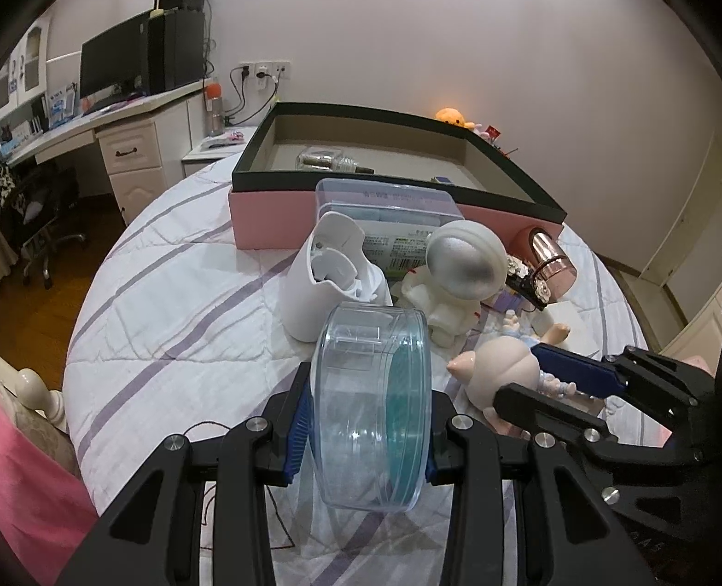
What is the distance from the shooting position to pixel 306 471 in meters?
0.10

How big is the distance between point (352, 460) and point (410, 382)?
0.03 m

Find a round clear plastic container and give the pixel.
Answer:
(372, 408)

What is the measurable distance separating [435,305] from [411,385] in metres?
0.08

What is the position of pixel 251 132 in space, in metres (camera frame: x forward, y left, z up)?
(1.070, 0.491, 0.729)

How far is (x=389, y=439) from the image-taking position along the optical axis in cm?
7.2

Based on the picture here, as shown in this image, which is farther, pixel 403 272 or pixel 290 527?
pixel 403 272

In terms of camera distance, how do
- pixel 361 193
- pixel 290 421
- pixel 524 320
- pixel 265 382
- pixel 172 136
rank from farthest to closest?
pixel 172 136, pixel 524 320, pixel 361 193, pixel 265 382, pixel 290 421

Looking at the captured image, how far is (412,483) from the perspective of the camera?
0.229 ft

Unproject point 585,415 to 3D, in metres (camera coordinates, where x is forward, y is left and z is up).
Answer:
(0.077, -0.087, -0.047)

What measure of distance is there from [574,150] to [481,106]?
2.293 feet

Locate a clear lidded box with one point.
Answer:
[386,206]

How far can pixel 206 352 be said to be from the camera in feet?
0.43

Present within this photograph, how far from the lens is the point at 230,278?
0.17 metres

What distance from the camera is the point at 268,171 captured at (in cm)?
15.3

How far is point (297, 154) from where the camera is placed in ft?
0.99

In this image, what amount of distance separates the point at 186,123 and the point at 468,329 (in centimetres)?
124.5

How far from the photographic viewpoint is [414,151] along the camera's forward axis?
372mm

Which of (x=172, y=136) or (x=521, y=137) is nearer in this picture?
(x=172, y=136)

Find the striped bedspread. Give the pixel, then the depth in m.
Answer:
[177,307], 0.143 m
